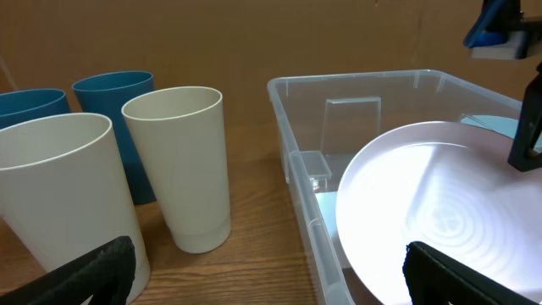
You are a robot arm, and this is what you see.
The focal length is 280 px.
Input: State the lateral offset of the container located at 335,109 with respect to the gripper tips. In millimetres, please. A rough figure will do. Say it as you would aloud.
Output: right: one hundred three millimetres
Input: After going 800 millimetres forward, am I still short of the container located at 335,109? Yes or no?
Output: no
